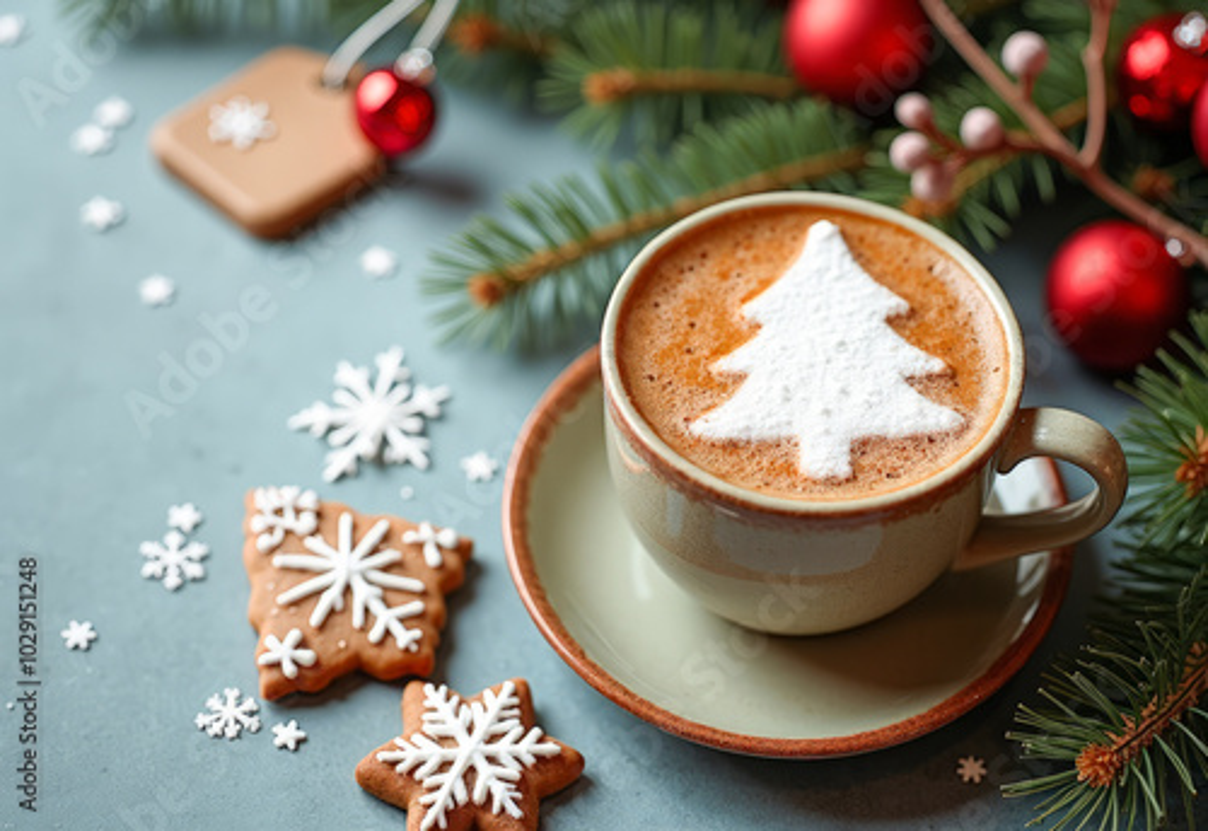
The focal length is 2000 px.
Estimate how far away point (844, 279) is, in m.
0.512
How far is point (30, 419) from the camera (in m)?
0.574
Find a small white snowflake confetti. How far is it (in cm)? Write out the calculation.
Position in the image: (373, 416)
Endpoints: (291, 428), (448, 390)
Apparent size = √((448 - 291)² + (428 - 390)²) = 162 px
Real size ≈ 4.7 cm
Distance from the camera = focal length · real size / apparent size = 2000 · 4.7 / 162 = 58.0 cm
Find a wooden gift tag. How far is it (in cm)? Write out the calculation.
Position in the image: (271, 143)
Endpoints: (151, 143), (375, 148)
Apparent size = √((375 - 151)² + (148 - 143)²) = 224 px
Real size ≈ 7.1 cm
Distance from the camera = focal length · real size / apparent size = 2000 · 7.1 / 224 = 63.4 cm
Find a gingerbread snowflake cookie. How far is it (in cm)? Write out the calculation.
Position in the image: (341, 590)
Endpoints: (245, 564), (445, 614)
Apparent size = √((445 - 245)² + (614 - 564)²) = 206 px
Real size ≈ 5.5 cm
Distance from the camera = focal length · real size / apparent size = 2000 · 5.5 / 206 = 53.4 cm
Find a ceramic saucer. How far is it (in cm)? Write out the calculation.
Position in the image: (726, 655)
Endpoints: (508, 549), (1006, 680)
Apparent size = √((1006 - 508)² + (680 - 549)²) = 515 px
Real size ≈ 13.3 cm
Distance from the camera = focal length · real size / apparent size = 2000 · 13.3 / 515 = 51.7 cm
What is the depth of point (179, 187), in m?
0.636
